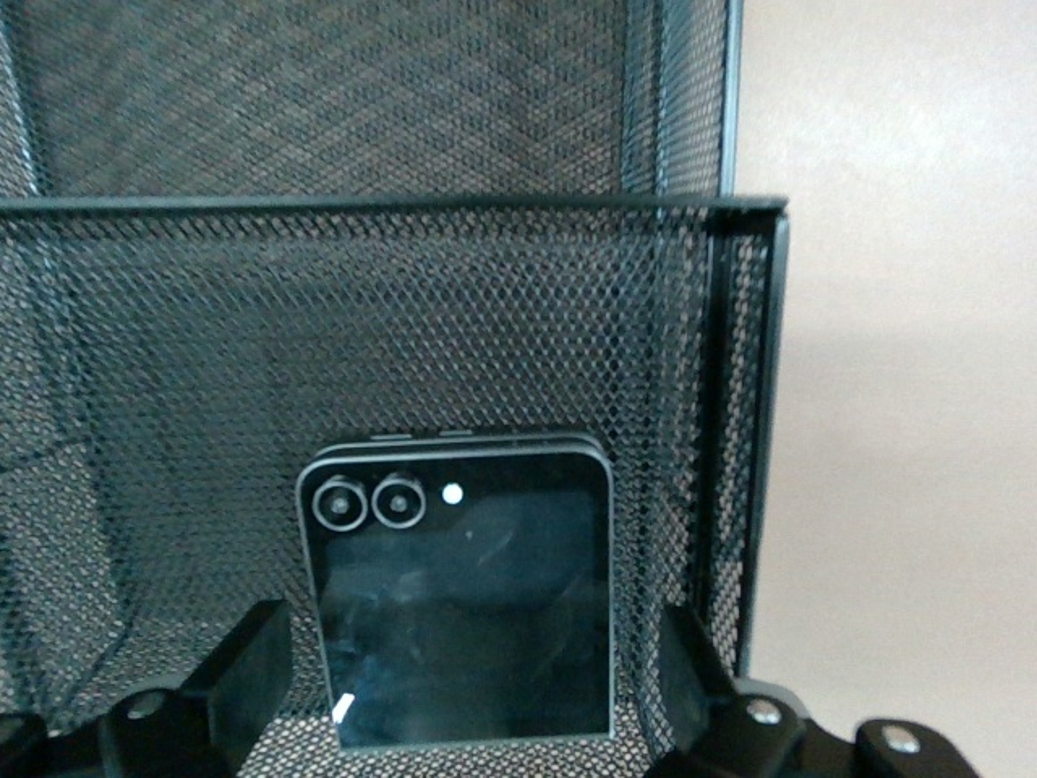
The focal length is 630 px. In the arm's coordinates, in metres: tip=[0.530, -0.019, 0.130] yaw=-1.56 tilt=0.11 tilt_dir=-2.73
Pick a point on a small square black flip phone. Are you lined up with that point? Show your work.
Small square black flip phone: at (456, 594)
Where the gripper would land: (481, 619)
Error right in the picture: about -0.005 m
Error up in the picture: about 0.015 m
Picture right, in the arm's axes = (cos(yaw), sin(yaw)) = (cos(-1.56), sin(-1.56)) = (0.011, -1.000)
Picture up, in the arm's axes = (-sin(yaw), cos(yaw)) = (1.000, 0.011)
Move = error right * picture right + error up * picture up = -0.005 * (0.011, -1.000) + 0.015 * (1.000, 0.011) = (0.015, 0.005) m
Goal = tip + move = (0.530, -0.019) + (0.015, 0.005) = (0.545, -0.014) m
Distance to move = sqrt(0.015^2 + 0.005^2) = 0.016 m
Lined up (within 0.02 m)? 0.016 < 0.02, so yes
